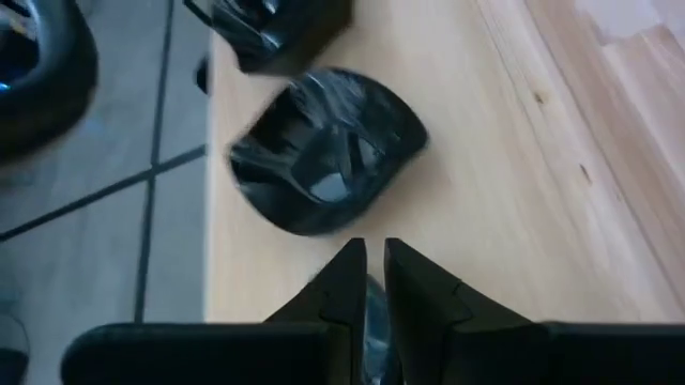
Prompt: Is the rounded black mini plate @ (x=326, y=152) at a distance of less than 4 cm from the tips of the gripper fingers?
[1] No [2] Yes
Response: [1] No

